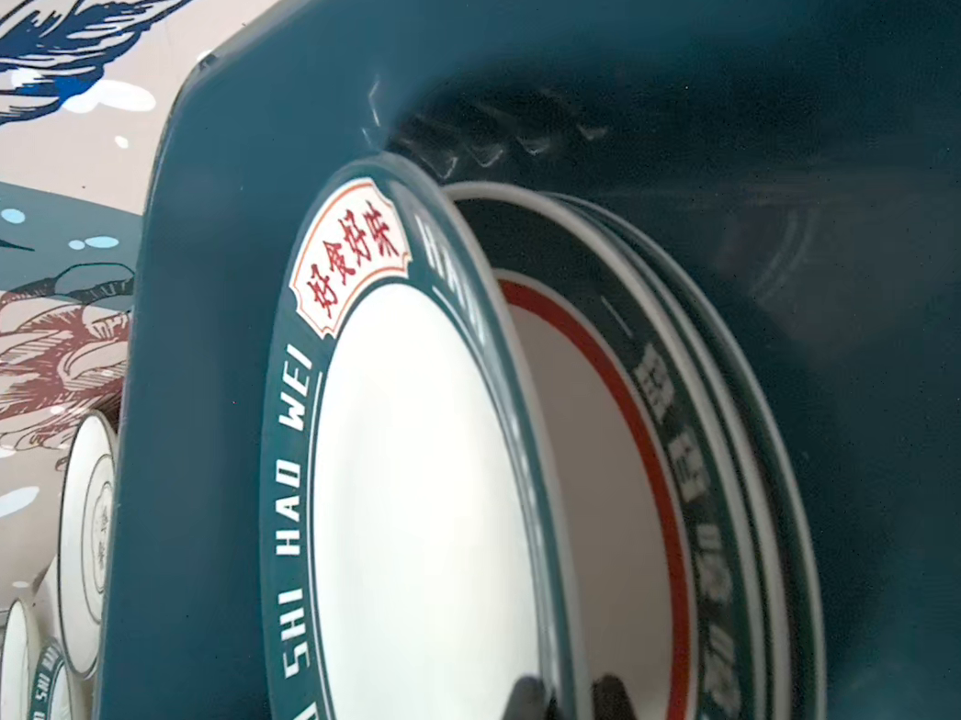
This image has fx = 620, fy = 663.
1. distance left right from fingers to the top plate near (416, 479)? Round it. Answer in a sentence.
I need to move sideways to line up with the top plate near (416, 479), and the move is 4 cm to the left.
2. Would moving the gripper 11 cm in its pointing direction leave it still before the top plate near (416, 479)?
no
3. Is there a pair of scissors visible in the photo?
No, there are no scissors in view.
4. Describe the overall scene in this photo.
Several white dishes with dark green rims and printed lettering are stacked against a glossy dark teal surface. At the left there is a patterned background with blue and reddish line drawings, along with a few more pale dishes. Two dark tips show at the bottom edge of the photo.
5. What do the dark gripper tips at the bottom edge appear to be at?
They appear to be at the rim of the front white dish with the green border, one on each side of it.
